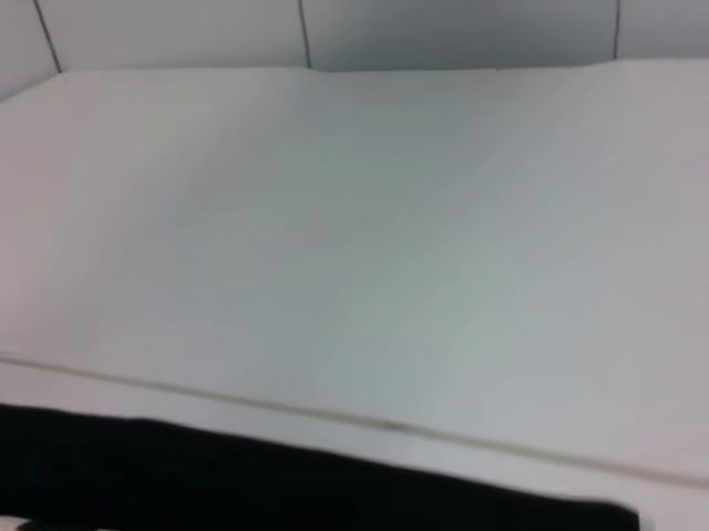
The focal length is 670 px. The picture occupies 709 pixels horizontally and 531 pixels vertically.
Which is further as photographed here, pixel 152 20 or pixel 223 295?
pixel 152 20

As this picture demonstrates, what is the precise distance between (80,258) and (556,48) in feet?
1.888

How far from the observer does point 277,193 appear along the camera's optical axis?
0.582 metres

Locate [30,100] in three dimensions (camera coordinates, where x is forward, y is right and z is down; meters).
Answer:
(0.900, -0.439, -0.223)

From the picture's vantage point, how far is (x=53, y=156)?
718 mm

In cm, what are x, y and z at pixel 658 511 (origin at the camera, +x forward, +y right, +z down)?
(28.5, 12.5, 10.3)

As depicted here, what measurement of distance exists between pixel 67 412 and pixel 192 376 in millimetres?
68

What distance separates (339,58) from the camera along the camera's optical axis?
2.810 feet

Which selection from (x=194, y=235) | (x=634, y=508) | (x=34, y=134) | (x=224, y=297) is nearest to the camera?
(x=634, y=508)

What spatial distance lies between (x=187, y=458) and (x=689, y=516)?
0.228 meters

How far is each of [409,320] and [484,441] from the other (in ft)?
0.343

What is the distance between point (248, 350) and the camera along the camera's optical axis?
40.2cm

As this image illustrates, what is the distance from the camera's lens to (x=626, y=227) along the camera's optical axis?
0.476 meters

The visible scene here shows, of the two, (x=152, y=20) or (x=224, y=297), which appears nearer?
(x=224, y=297)

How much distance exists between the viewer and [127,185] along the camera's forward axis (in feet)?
2.074

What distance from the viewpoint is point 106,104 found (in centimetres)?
84.5

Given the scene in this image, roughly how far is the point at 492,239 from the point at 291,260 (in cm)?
14.5

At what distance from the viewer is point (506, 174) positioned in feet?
1.859

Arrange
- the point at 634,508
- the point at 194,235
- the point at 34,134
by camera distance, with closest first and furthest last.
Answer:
the point at 634,508 → the point at 194,235 → the point at 34,134

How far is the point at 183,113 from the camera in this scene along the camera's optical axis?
0.788 m

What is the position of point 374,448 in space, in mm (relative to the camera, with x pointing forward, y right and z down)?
(326, 7, 88)

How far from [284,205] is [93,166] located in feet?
0.790

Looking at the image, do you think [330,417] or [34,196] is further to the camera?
[34,196]
